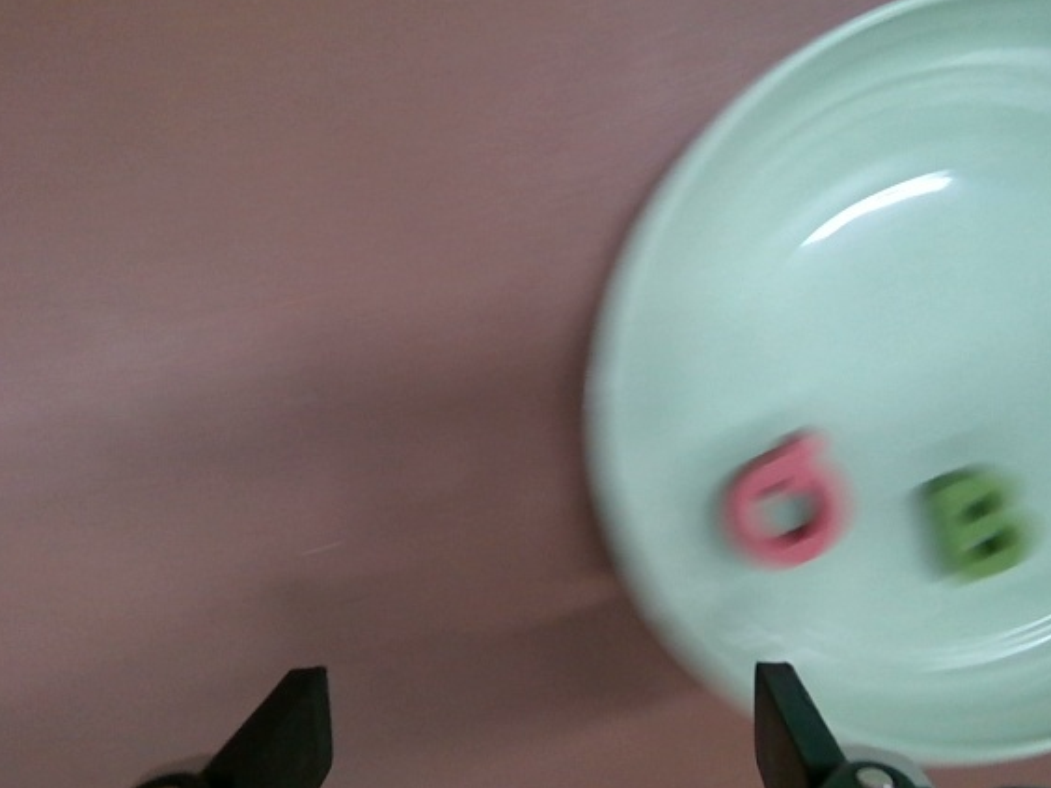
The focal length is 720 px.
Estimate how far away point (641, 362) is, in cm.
18.8
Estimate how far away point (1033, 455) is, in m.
0.203
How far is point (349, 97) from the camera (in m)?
0.189
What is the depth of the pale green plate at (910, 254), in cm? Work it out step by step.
Actual size ≈ 19.2 cm
Edge pixels: (885, 8), (885, 747)
Apparent size = 747 - 8 = 739 px
Depth = focal length · actual size / apparent size = 720 · 19.2 / 739 = 18.7 cm
